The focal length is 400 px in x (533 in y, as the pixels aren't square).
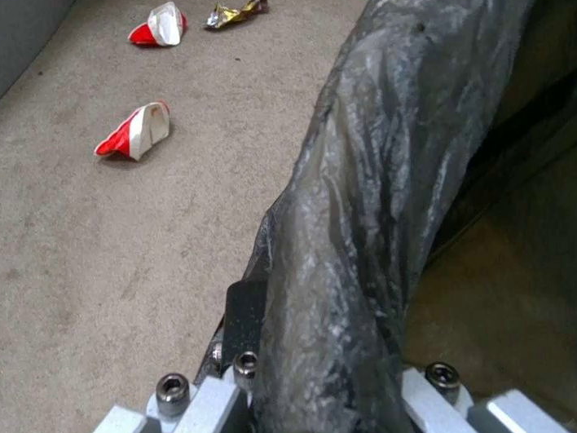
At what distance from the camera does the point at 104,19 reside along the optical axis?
3.425ft

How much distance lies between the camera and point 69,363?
19.20 inches

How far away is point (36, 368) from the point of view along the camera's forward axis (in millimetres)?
479

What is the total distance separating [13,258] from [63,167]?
0.560ft

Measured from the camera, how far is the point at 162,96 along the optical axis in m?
0.862

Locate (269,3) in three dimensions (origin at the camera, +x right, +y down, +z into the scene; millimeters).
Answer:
(-57, -459, 1173)

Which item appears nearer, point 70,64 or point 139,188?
point 139,188

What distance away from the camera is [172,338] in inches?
20.69

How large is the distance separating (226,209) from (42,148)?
371 mm

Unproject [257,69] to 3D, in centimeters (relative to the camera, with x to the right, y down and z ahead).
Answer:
(-7.6, -26.1, 96.3)

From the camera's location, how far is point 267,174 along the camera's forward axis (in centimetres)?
74.7

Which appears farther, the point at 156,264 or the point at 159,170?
the point at 159,170

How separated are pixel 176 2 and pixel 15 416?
942mm

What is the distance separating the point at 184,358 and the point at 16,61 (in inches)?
26.23

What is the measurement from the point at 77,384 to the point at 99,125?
0.438 metres

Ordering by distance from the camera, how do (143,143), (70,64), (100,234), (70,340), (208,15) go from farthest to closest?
(208,15) → (70,64) → (143,143) → (100,234) → (70,340)

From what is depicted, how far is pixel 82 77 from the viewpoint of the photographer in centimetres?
87.5

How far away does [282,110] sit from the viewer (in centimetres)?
87.1

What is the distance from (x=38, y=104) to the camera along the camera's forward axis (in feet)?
2.629

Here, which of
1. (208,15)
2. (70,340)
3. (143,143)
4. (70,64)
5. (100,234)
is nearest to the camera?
(70,340)

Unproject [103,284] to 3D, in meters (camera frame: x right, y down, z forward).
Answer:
(-0.272, 0.075, 0.563)

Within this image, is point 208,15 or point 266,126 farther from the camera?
point 208,15

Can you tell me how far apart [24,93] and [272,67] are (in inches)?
21.86
